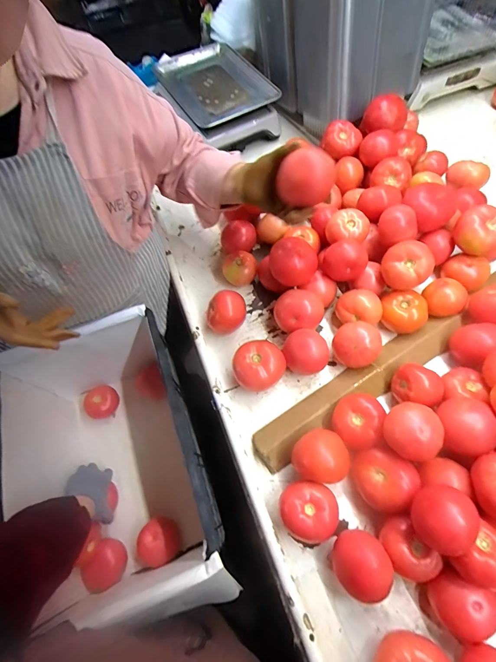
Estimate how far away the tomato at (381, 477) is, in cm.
47.1
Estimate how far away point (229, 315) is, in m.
0.583
